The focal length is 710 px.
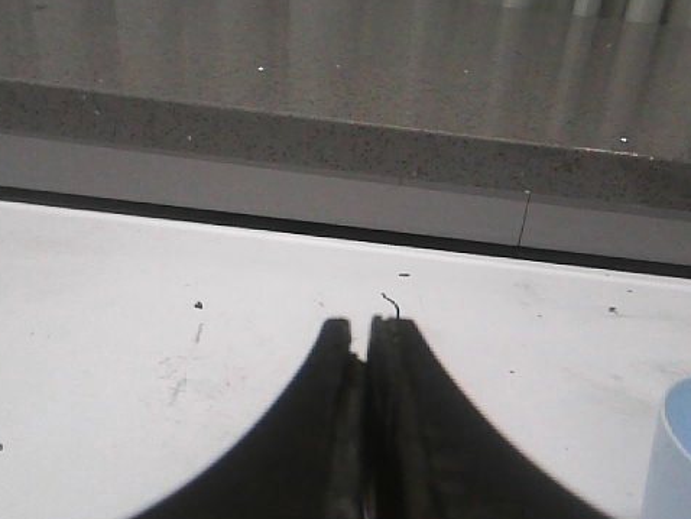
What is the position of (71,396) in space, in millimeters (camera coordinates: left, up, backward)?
(139, -69, -374)

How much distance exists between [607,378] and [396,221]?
197mm

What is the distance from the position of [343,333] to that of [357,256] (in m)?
0.41

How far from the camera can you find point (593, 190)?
0.52 metres

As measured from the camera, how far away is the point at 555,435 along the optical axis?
380 mm

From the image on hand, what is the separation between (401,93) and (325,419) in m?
0.52

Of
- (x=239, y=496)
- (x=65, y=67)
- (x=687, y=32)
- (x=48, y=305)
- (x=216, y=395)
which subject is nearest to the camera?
(x=239, y=496)

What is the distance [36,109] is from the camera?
20.63 inches

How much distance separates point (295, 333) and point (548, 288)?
0.19 meters

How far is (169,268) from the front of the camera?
49.3 centimetres

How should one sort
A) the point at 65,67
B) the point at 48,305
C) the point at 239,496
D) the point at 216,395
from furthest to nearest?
the point at 65,67 → the point at 48,305 → the point at 216,395 → the point at 239,496

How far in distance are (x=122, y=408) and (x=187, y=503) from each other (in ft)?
1.05

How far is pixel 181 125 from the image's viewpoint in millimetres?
521

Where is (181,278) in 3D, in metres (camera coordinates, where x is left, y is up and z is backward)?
(0.110, -0.012, -0.483)

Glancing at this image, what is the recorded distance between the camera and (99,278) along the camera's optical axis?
0.47 m

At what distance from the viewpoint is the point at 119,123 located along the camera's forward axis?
0.52 metres

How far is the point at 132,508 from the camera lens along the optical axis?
315 mm

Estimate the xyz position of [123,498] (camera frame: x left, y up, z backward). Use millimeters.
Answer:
(96, -103, -322)

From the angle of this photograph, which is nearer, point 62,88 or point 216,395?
point 216,395

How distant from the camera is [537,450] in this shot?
369 millimetres

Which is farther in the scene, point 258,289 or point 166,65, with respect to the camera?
point 166,65

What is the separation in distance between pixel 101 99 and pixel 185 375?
0.23 metres
